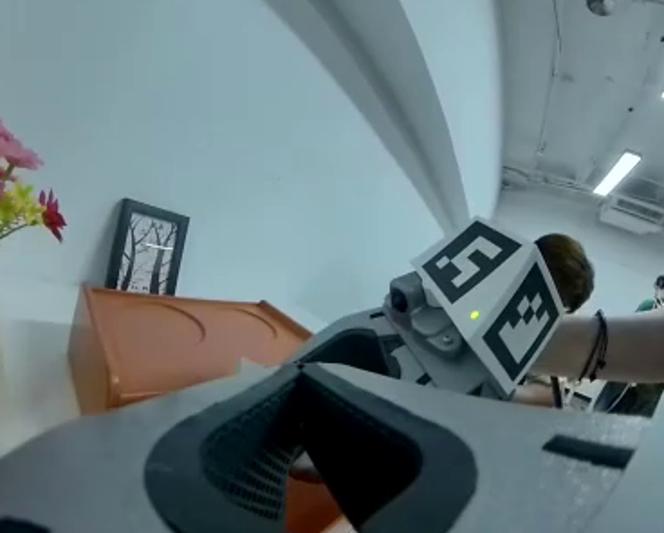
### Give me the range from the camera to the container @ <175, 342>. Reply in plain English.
Judging by eye, the container @ <175, 342> is 21.0 cm from the camera.

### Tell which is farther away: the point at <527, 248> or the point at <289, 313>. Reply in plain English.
Of the point at <527, 248> and the point at <289, 313>, the camera is farther from the point at <289, 313>.

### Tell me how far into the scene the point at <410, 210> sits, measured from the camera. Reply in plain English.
From the lens, the point at <410, 210> is about 128.8 cm away.

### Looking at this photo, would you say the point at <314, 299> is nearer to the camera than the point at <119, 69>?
No.

